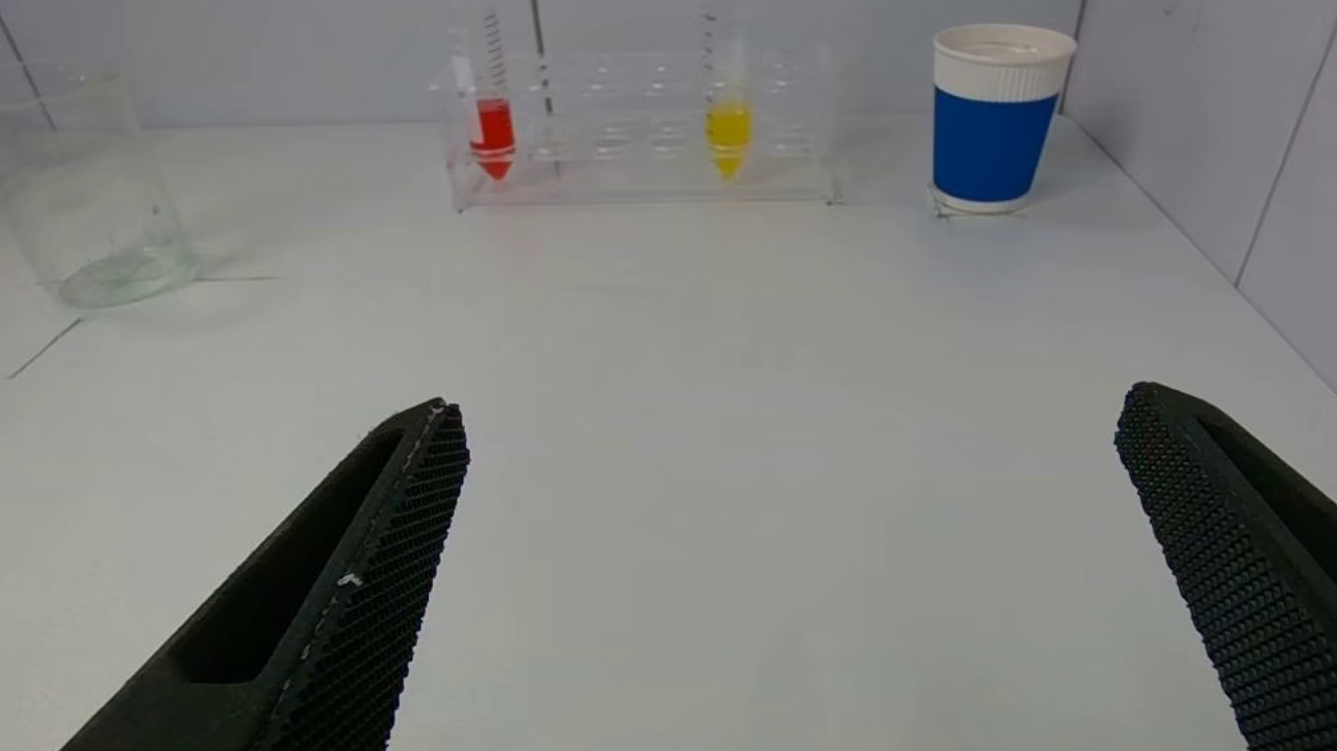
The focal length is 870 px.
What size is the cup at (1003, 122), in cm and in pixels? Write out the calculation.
Real span ≈ 11.3 cm
Edges: (1002, 212), (1005, 25)
Apparent span = √((1005 - 1002)² + (212 - 25)²) = 187 px
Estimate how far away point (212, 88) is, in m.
0.666
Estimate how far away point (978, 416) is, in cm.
35.1
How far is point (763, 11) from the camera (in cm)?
62.7
